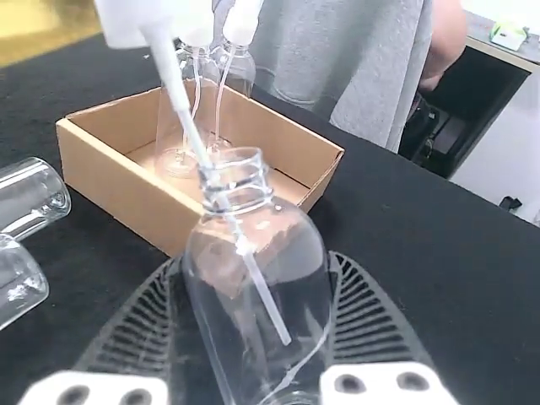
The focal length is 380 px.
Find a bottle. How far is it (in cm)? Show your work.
Location: (254, 244)
Edge pixels: (184, 276), (329, 276)
Size in the image = 329 − 184 = 145 px
Actual size ≈ 4.6 cm
Depth = focal length × actual size ÷ size in the image = 380 × 4.6 ÷ 145 = 12.1 cm
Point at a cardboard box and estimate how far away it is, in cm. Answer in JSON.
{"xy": [121, 179], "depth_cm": 23.8}
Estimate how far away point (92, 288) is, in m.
0.217
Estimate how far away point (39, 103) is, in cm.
32.3
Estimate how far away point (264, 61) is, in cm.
68.2
